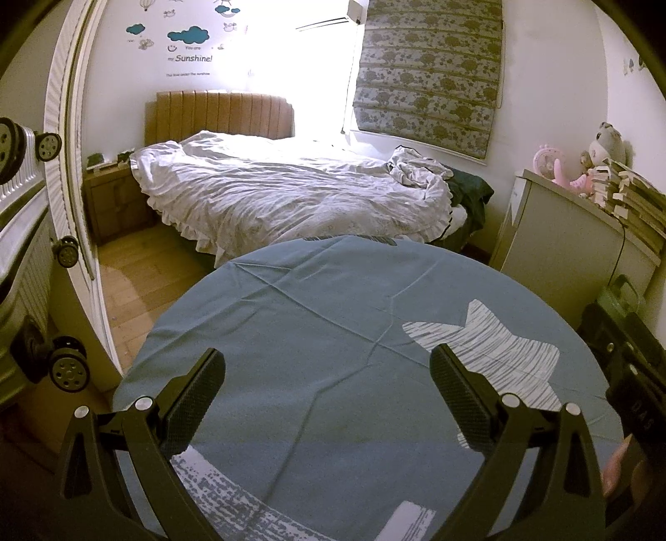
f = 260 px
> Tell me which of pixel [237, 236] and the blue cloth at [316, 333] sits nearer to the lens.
blue cloth at [316, 333]
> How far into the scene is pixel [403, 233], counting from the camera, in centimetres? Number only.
74.0
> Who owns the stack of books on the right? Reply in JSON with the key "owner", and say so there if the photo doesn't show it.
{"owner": "can't tell from the photo"}
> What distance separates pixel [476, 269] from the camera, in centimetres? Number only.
37.7
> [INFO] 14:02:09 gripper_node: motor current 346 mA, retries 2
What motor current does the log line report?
The log line reports a motor current of 346 mA.
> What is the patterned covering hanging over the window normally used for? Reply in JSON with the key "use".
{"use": "blocking light and giving privacy"}
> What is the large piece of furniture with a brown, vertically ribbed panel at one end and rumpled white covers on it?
It is a bed.
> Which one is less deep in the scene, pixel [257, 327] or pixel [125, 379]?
pixel [125, 379]
